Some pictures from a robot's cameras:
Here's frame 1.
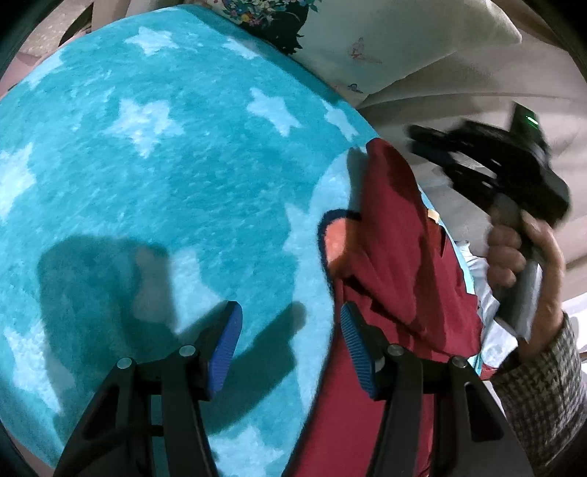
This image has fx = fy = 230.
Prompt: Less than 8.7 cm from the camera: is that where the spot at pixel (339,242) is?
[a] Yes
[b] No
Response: b

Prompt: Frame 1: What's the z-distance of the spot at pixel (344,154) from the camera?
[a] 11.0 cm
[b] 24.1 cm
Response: b

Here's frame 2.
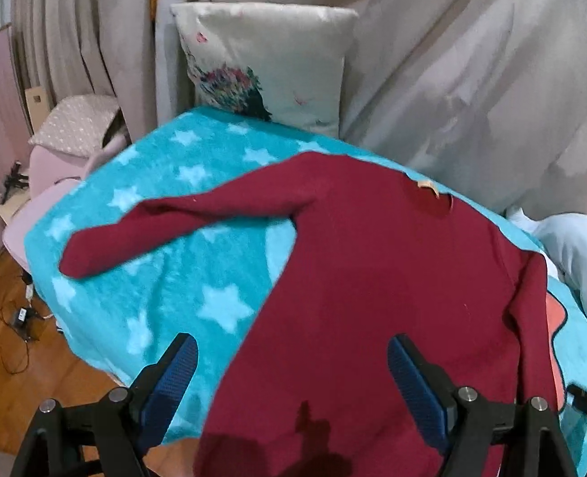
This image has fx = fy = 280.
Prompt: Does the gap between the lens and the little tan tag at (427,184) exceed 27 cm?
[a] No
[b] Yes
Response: b

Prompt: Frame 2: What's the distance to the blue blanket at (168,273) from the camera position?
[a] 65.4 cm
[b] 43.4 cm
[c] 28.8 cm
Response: c

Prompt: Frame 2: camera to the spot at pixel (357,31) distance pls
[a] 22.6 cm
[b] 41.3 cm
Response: b

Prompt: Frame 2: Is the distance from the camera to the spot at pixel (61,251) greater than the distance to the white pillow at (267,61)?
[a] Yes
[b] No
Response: b

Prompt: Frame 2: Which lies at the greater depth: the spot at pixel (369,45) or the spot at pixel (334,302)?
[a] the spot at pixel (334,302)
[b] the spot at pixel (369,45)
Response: b

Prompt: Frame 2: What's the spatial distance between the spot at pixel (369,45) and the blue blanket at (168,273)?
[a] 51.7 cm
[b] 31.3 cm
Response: a

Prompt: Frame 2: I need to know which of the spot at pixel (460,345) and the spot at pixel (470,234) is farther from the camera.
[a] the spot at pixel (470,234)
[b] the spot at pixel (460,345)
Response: a

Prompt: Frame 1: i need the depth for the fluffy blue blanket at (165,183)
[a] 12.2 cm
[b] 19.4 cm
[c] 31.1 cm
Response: a

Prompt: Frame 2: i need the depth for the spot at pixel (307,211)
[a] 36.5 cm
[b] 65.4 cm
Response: a

